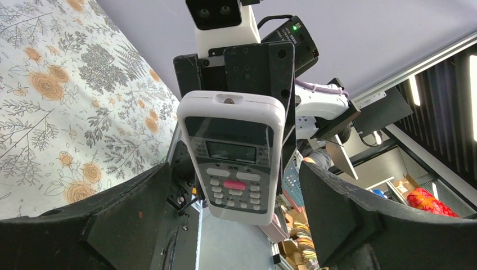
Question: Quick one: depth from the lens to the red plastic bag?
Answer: 130 in

